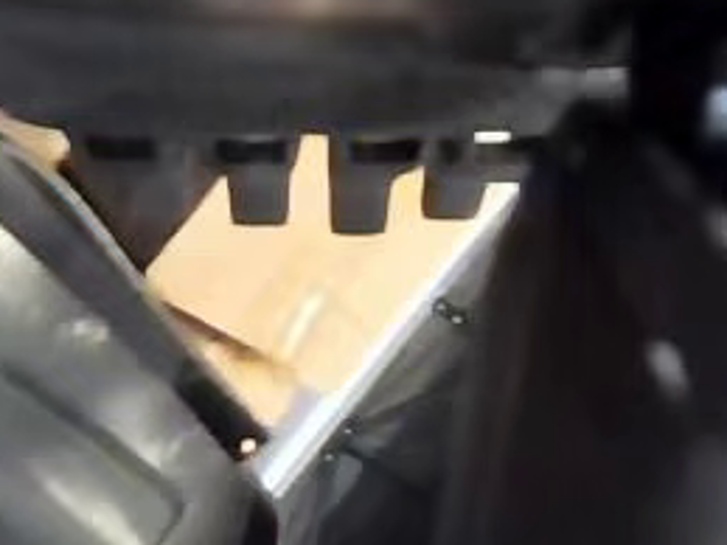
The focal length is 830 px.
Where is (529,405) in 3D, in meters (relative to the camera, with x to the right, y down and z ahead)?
(0.011, 0.009, 0.057)

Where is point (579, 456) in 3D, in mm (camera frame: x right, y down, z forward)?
(13, 11, 53)

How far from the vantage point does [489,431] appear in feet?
0.203

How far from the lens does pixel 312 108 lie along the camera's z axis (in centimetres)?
7.0

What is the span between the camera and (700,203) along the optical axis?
47 millimetres

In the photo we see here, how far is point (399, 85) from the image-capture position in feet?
0.207

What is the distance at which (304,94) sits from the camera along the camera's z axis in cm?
6.6

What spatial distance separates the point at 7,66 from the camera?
0.203 ft

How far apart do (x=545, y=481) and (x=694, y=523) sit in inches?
0.41

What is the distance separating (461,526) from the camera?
0.215ft

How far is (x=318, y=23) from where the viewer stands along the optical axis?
53 mm

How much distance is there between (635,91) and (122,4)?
1.28 inches

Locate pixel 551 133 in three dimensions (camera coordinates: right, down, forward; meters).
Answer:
(0.013, -0.010, 0.059)

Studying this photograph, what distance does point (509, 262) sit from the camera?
0.063 m
